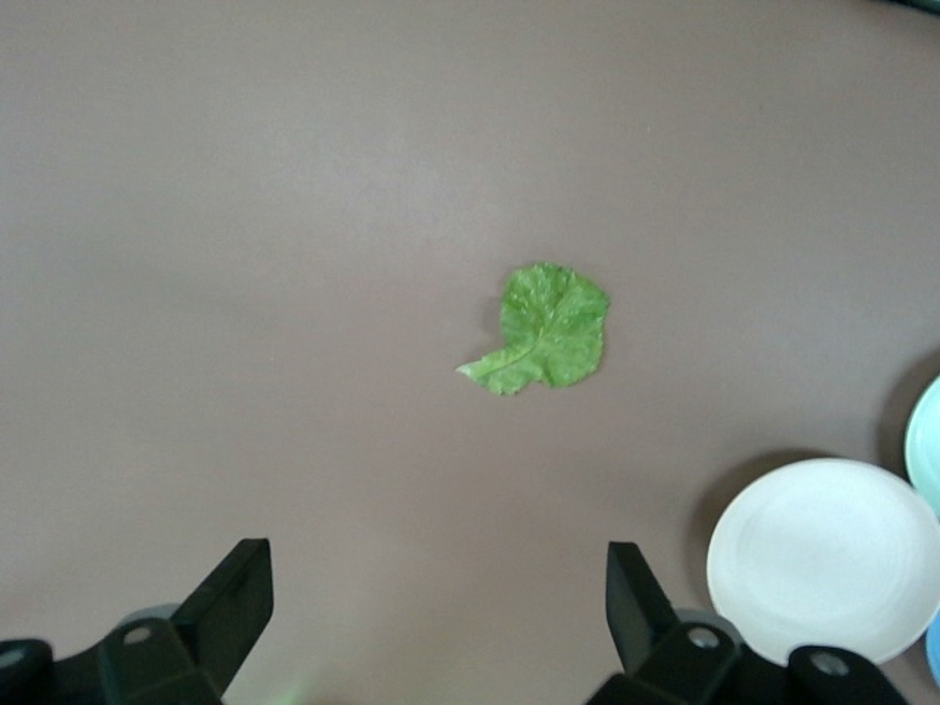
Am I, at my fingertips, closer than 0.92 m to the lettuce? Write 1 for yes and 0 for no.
1

